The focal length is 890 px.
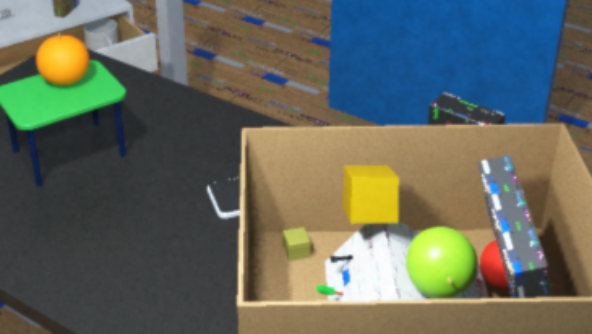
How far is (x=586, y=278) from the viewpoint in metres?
1.054

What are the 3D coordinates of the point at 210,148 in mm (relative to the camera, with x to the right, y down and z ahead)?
(-131, -29, 1364)

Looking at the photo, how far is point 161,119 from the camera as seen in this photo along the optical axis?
1426 millimetres

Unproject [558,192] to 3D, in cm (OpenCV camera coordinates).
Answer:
(32.9, 3.1, 113.9)

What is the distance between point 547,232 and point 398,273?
0.300 m

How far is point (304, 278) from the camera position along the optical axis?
1.139 meters

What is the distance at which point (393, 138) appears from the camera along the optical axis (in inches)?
44.14

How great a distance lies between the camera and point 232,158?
52.93 inches

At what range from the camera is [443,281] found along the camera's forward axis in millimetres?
949

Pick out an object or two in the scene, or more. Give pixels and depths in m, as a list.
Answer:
- block (370,193): 0.995 m
- box (514,231): 0.972 m

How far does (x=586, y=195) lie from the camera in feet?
3.419

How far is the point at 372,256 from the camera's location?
3.370ft

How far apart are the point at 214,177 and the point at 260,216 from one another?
14.6cm
